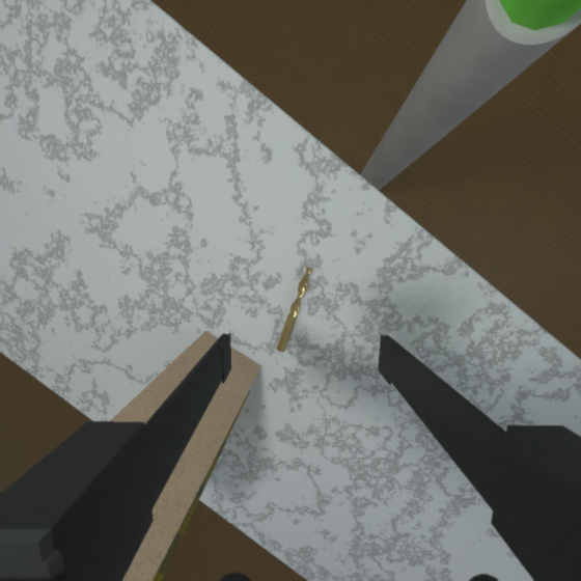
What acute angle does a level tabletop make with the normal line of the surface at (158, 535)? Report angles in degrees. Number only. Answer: 10
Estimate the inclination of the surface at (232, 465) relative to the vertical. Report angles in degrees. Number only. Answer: 90
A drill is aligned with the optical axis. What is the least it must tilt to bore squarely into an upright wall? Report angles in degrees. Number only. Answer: 75
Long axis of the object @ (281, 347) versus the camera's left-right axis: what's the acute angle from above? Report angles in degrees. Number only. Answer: 72
